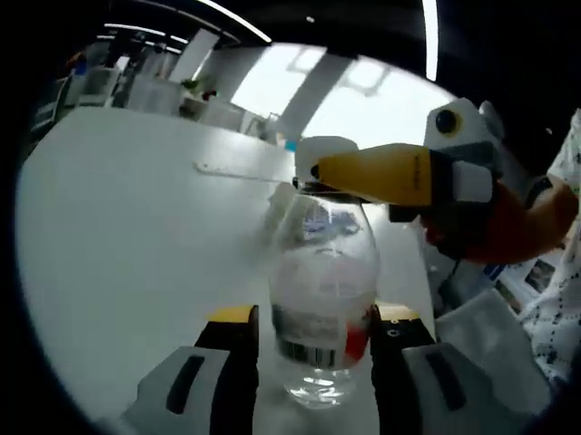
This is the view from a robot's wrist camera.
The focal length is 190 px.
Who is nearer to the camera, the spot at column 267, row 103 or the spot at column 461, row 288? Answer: Looks like the spot at column 461, row 288.
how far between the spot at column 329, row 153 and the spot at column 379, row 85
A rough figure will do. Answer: Roughly 10 feet.
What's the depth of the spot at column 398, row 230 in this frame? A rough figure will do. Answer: Maybe 4 feet.
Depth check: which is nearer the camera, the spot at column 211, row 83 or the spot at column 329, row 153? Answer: It's the spot at column 329, row 153.
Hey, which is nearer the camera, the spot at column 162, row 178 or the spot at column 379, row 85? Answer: The spot at column 162, row 178, by the look of it.
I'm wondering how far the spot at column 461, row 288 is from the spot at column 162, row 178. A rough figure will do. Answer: Straight line: 7 feet.
